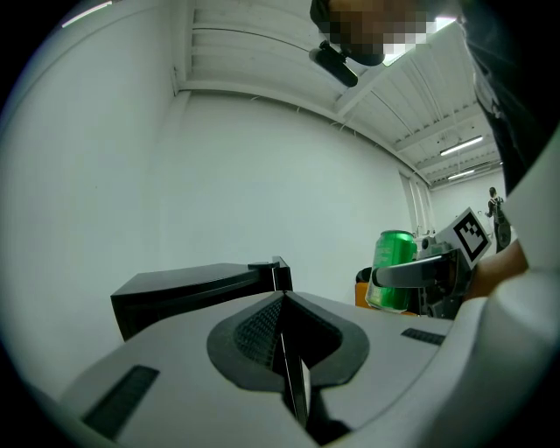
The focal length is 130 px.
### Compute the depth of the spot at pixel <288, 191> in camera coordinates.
Around 117.1 centimetres.

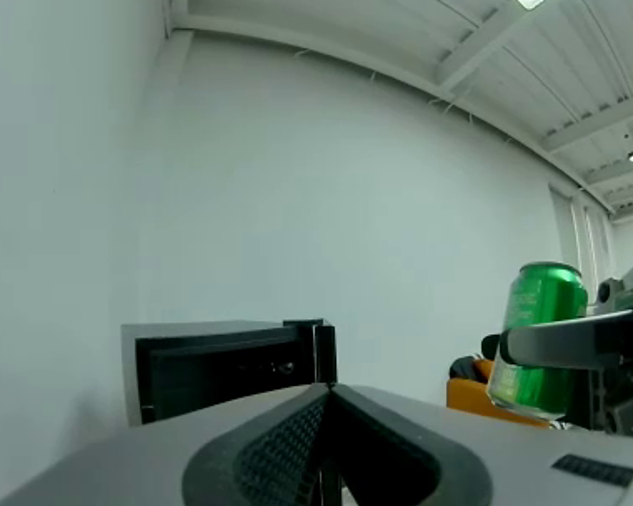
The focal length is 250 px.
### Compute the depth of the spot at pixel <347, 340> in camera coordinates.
Around 128.1 centimetres.

